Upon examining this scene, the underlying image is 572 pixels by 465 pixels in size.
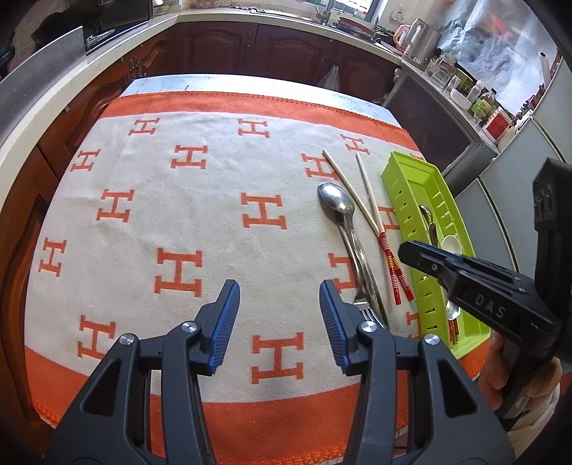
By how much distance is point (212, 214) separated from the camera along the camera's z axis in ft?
0.729

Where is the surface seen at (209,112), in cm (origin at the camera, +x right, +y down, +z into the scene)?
(-11.4, -18.0, 30.9)

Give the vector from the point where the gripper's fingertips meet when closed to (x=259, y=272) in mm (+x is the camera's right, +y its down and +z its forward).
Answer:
(-19, 10, 72)

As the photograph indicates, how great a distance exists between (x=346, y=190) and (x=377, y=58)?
0.997m

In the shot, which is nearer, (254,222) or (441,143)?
(254,222)

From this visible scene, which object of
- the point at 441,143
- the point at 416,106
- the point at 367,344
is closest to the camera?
the point at 367,344

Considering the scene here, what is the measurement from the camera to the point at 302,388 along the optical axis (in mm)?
154

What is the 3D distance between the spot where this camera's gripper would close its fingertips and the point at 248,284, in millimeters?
73

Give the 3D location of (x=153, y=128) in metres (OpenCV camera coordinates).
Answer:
(-0.191, -0.145, 0.269)

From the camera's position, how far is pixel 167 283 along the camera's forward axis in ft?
0.579

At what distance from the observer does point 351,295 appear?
0.690ft

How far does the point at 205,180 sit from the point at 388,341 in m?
0.236

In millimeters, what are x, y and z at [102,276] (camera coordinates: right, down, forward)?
(-175, 51, 159)

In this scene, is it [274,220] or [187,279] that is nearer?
[187,279]

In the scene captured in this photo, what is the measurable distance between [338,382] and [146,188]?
0.945 feet

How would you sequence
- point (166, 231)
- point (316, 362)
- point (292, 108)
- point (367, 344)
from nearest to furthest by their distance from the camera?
1. point (367, 344)
2. point (316, 362)
3. point (166, 231)
4. point (292, 108)

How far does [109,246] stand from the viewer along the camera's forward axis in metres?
0.176

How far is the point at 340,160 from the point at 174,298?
284mm

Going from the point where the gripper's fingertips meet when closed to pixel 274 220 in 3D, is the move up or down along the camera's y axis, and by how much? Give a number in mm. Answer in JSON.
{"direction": "up", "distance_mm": 39}

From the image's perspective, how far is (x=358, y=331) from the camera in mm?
73

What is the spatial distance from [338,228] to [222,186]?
142mm

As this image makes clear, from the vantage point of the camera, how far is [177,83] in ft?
1.162

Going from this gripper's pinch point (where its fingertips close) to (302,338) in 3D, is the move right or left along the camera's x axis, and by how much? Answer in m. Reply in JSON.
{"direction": "right", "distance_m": 0.020}

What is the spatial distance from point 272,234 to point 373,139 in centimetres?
29.7

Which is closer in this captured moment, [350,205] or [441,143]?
[350,205]

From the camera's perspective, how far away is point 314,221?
9.68 inches

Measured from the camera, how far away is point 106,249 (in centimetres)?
17.3
